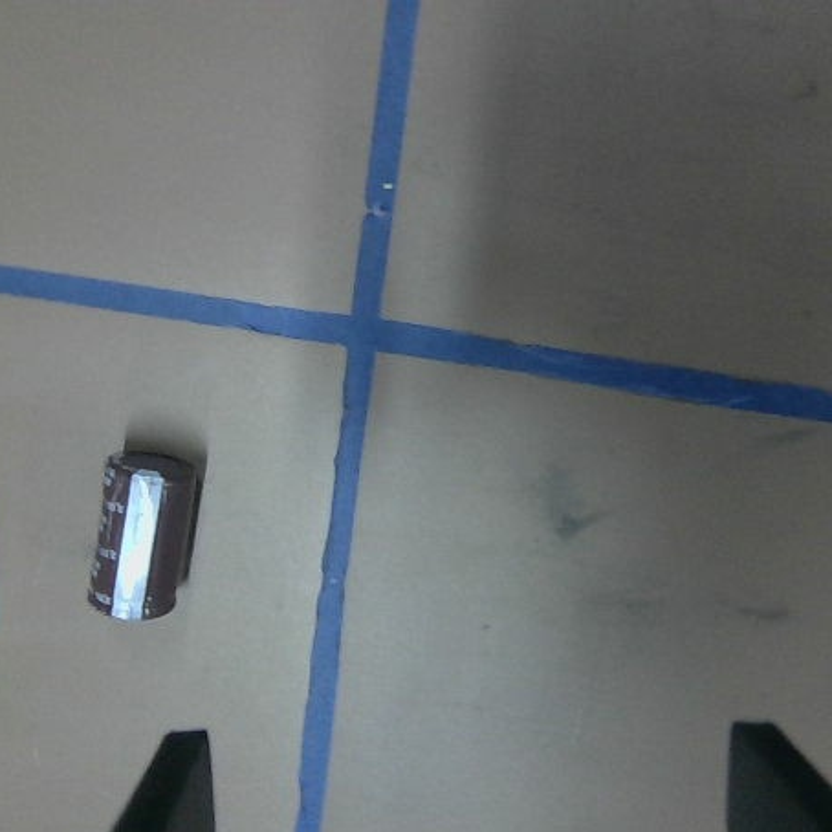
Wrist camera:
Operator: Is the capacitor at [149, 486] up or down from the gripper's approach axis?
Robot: up
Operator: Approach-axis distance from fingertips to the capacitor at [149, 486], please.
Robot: around 114 mm
